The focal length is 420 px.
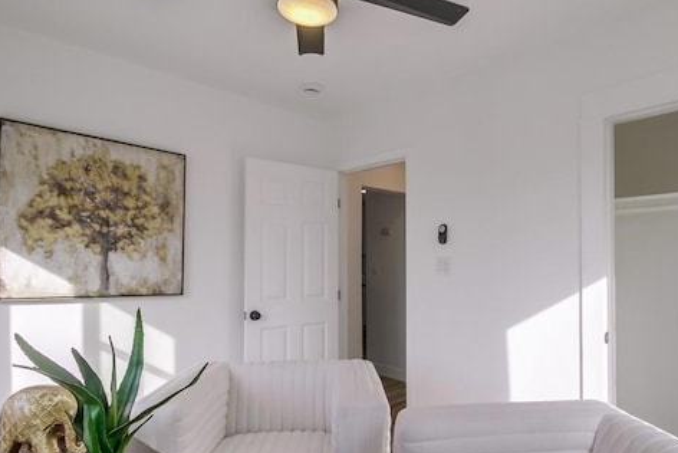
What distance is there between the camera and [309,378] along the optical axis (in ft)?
6.77

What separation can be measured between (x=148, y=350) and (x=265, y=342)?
0.75 meters

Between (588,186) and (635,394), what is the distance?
148 cm

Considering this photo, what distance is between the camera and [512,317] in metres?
2.34

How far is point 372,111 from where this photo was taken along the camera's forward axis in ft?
11.0

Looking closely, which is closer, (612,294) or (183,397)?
(183,397)

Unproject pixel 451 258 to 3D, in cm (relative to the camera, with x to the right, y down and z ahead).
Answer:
(74, 21, 269)

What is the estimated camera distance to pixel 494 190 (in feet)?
8.20

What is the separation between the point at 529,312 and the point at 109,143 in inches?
105

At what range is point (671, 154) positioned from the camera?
8.47ft

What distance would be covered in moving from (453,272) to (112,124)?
2292mm

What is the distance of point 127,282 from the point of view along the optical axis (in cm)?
272

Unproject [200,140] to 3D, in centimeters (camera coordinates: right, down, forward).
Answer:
(-95, -59, 313)

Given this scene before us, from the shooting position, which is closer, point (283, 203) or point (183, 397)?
point (183, 397)

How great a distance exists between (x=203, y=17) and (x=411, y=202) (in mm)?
1634

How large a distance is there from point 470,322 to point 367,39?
5.77ft

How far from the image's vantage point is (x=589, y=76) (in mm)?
2144

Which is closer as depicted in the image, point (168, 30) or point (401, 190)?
point (168, 30)

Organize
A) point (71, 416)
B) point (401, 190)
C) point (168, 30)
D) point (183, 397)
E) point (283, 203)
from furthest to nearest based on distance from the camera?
point (401, 190)
point (283, 203)
point (168, 30)
point (183, 397)
point (71, 416)

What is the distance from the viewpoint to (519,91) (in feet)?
8.02

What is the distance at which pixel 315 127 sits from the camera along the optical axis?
12.2 feet

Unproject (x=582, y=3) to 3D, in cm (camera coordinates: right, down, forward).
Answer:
(116, -105, 195)

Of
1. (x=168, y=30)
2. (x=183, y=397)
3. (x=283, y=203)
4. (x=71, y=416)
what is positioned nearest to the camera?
(x=71, y=416)
